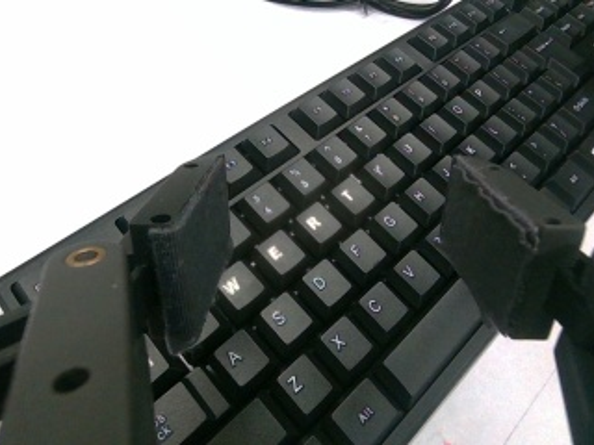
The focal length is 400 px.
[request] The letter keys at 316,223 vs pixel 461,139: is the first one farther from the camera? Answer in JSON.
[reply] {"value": false}
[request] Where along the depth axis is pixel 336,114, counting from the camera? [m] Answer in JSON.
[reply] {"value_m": 0.178}
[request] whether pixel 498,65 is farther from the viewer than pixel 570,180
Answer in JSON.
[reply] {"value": true}
